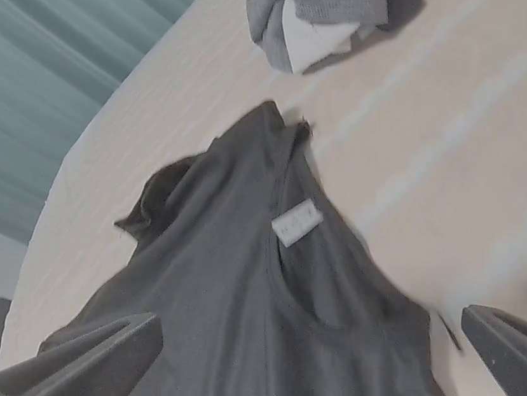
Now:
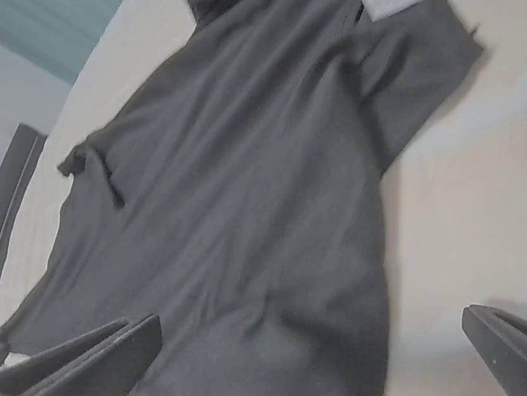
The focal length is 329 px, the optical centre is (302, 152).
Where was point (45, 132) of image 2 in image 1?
[1, 297]
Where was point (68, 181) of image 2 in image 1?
hidden
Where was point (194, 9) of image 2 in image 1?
[131, 234]
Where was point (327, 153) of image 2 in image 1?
[268, 393]
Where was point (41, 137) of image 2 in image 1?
out of view
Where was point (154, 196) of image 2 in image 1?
out of view
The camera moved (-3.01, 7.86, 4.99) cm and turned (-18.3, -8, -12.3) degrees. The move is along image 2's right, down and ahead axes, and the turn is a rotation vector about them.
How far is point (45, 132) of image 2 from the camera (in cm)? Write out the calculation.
Match in image 1: (1, 297)
Lens distortion: too large to triangulate
Depth by eye ~ 202.6 cm
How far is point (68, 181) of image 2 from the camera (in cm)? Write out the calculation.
Match in image 1: hidden, so can't triangulate
Depth by eye ~ 50.5 cm
